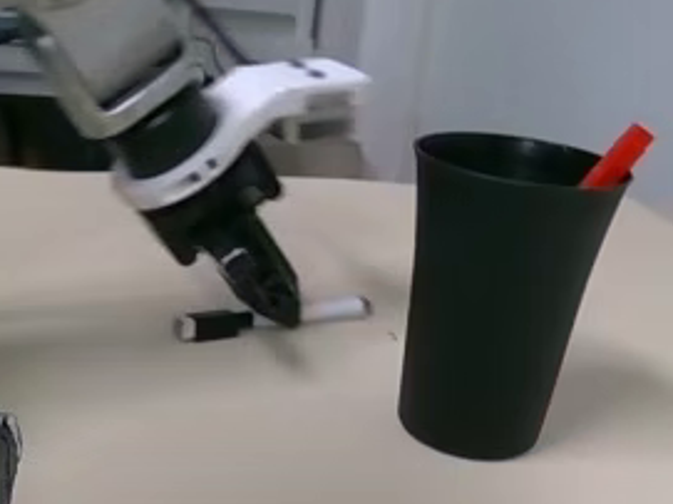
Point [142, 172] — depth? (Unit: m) About 0.418 meters.
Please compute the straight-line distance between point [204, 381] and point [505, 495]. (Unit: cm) I'd say 13.8 centimeters.
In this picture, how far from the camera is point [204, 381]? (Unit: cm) Maybe 42.2 centimeters.
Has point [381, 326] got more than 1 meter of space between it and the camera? No
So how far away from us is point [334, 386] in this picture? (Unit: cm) Approximately 43.2 centimeters.
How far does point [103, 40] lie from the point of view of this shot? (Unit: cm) I'd estimate 38.9 centimeters.
